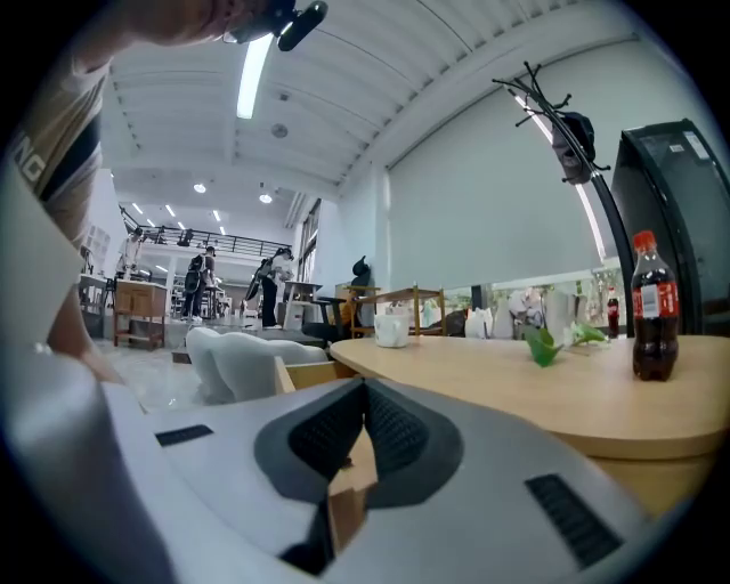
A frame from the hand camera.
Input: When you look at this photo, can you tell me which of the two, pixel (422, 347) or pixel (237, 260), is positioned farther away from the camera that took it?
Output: pixel (237, 260)
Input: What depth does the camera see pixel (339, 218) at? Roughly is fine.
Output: about 10 ft
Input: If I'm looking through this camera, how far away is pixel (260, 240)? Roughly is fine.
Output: about 23 ft
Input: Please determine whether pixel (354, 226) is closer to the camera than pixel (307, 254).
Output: yes
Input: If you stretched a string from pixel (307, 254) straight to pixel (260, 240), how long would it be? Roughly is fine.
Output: about 10 ft
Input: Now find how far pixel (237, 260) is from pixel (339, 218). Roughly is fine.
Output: about 21 ft
